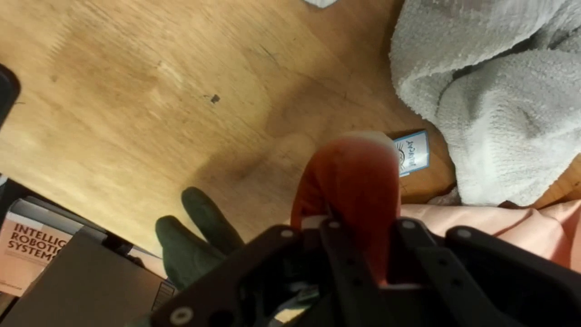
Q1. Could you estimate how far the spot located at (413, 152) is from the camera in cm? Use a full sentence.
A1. By my estimate, the spot located at (413, 152) is 24.9 cm from the camera.

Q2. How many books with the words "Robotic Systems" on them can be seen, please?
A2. Just one

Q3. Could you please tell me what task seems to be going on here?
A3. Picking up a reddish object

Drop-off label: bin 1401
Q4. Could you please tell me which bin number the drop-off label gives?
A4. The drop-off label gives bin 1401.

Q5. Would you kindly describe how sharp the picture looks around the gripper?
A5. The gripper and the things close to it look somewhat blurry.

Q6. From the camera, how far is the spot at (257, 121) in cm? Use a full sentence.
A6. Looking through the camera, the spot at (257, 121) is about 23.4 cm away.

